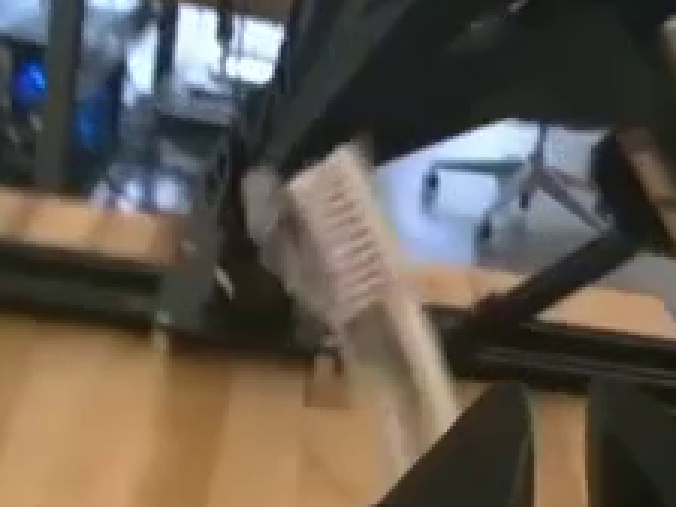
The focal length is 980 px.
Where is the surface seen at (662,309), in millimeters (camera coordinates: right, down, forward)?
(282, 49, 822)

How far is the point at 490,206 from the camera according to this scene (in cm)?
321.0

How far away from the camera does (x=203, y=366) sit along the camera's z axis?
0.65m

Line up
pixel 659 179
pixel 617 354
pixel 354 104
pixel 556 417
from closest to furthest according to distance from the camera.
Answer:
pixel 354 104 → pixel 659 179 → pixel 556 417 → pixel 617 354

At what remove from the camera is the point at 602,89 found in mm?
205

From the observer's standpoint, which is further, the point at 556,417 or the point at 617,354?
the point at 617,354

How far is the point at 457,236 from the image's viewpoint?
2.96m

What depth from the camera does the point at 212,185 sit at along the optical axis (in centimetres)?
65.9

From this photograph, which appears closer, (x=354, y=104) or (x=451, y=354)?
(x=354, y=104)

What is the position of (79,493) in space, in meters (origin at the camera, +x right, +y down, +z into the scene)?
(-0.130, 0.123, 0.528)

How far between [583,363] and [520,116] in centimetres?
52.2

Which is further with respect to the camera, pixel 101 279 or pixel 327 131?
pixel 101 279

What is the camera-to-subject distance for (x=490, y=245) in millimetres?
2936

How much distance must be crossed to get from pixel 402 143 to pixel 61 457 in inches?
15.90

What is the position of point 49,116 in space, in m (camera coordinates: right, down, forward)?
(-0.545, -0.265, 1.969)

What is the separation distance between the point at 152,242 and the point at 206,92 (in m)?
2.35

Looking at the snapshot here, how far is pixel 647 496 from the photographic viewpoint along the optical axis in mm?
79

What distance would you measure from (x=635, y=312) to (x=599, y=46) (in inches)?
25.17

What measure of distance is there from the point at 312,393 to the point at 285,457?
0.07 meters

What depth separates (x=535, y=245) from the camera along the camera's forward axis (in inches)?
117.91

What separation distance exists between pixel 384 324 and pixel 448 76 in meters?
0.05

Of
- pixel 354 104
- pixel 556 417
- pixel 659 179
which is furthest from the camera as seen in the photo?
pixel 556 417

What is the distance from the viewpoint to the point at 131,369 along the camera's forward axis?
635 mm
